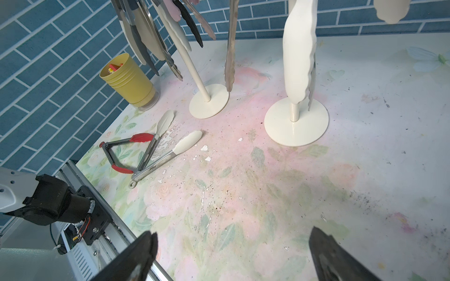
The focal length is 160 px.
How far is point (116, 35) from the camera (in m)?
0.637
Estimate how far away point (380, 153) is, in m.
0.288
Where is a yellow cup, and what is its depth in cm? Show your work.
Pixel: (129, 80)
Opposite edges: (118, 92), (141, 69)
Apparent size = sqrt((141 - 118)^2 + (92 - 69)^2) = 33 px
Real size ≈ 10.7 cm
Distance from the camera = focal length * real size / apparent size = 160 * 10.7 / 33 = 51.9 cm
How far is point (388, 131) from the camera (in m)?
0.300
